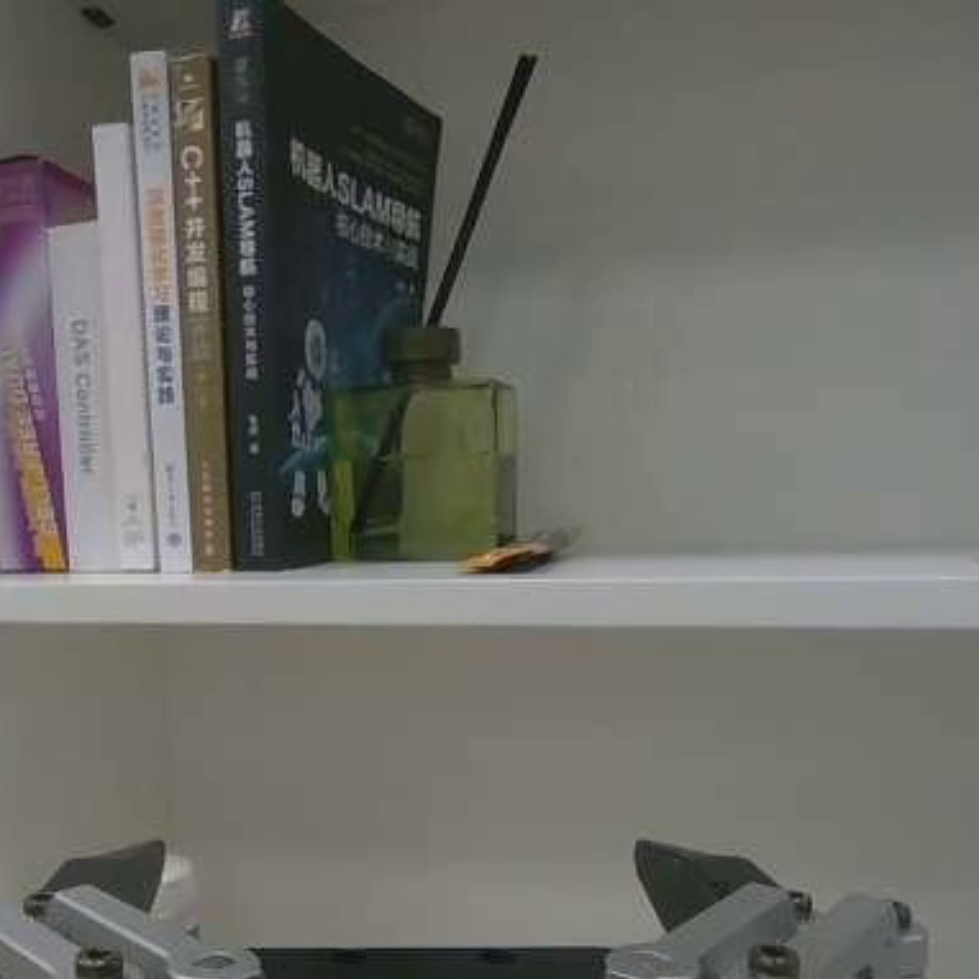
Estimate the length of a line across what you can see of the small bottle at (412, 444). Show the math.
Physical span ~ 9.5 cm
Edges: (331, 444), (516, 444)
Span in pixels = 516 - 331 = 185 px
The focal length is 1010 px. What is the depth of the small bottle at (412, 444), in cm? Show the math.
Distance = focal length * physical span / span in pixels = 1010 * 9.5 / 185 = 51.9 cm
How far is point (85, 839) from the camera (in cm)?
61.0
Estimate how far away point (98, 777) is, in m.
0.62
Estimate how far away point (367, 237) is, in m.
0.55
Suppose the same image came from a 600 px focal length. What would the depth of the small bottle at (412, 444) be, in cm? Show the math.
Distance = focal length * physical span / span in pixels = 600 * 9.5 / 185 = 30.8 cm
